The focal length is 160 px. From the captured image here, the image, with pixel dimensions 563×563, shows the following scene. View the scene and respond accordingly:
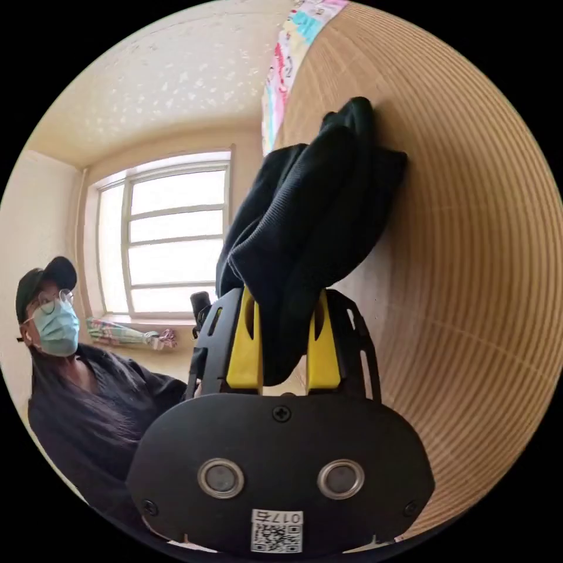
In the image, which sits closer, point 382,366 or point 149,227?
point 382,366

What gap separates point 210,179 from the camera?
56.66 inches

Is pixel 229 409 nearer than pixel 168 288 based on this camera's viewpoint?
Yes

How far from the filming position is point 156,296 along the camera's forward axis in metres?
1.670

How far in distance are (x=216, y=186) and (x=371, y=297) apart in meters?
1.881

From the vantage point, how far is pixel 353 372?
0.208 ft

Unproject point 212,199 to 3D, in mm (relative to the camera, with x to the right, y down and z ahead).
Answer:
(-740, -939, 1513)

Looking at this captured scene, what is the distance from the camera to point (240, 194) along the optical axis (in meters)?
1.354

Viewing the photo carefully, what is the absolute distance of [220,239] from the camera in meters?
1.628

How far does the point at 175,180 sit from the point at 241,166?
799mm

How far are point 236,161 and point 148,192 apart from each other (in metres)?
1.121

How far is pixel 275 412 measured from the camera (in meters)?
0.046

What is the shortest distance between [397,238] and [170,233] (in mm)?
2019

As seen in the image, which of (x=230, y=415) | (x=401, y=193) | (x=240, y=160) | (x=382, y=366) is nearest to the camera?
(x=230, y=415)

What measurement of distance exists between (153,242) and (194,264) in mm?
576

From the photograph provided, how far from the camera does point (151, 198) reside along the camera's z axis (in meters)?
1.356

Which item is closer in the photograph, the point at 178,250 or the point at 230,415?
the point at 230,415

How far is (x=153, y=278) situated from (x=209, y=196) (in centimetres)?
115.1

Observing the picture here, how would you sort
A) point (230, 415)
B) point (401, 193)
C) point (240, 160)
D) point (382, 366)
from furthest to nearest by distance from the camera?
point (240, 160), point (382, 366), point (401, 193), point (230, 415)

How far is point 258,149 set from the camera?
1.226m

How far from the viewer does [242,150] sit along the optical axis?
1213mm

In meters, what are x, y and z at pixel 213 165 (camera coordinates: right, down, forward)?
(-0.714, -1.268, 1.353)

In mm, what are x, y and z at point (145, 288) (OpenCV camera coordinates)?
(-1667, 12, 1606)
